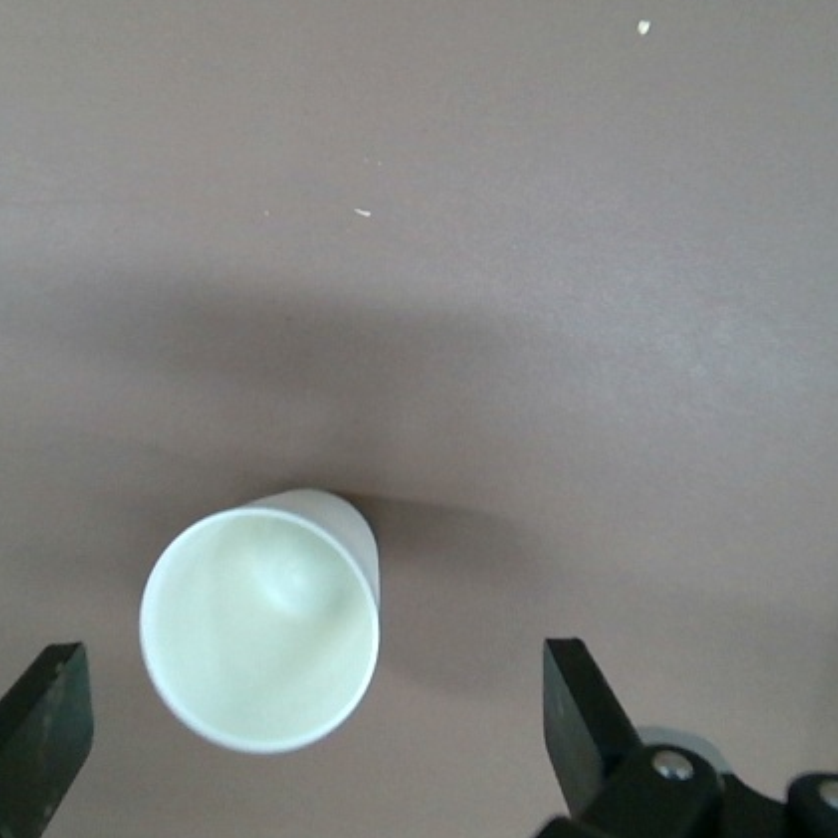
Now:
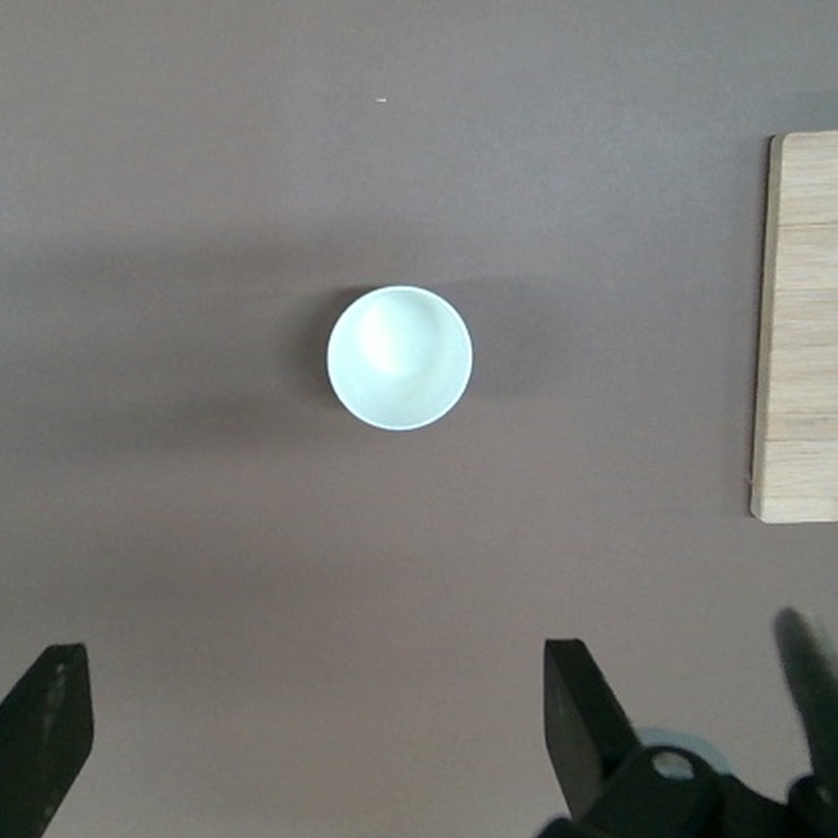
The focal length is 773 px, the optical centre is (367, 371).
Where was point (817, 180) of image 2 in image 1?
out of view
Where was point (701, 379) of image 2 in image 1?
[761, 752]
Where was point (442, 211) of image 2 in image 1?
[416, 393]
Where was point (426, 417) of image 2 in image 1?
[284, 730]
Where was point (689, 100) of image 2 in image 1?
[827, 320]
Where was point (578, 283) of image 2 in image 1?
[596, 551]
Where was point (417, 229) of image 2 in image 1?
[372, 409]
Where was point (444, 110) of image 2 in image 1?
[452, 248]
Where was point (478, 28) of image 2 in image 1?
[527, 144]
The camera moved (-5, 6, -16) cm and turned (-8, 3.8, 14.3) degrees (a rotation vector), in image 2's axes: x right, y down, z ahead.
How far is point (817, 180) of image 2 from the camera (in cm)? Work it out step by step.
In image 1: out of view, so can't triangulate
Depth ≈ 44.1 cm
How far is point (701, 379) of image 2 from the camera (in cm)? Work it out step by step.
In image 1: (761, 752)
Lens distortion: small
Without the rotation = (761, 752) rotated by (8, -3.8, -14.3) degrees = (744, 525)
Parallax in y = 525 - 379 = 146 px
Pixels from centre = 525 - 371 = 154 px
Depth = (focal length * move down - pixels from centre * move ahead) / parallax = (773 * 6 - 154 * (-16)) / 146 = (4638 - (-2464)) / 146 = 7102 / 146 = 48.6 cm
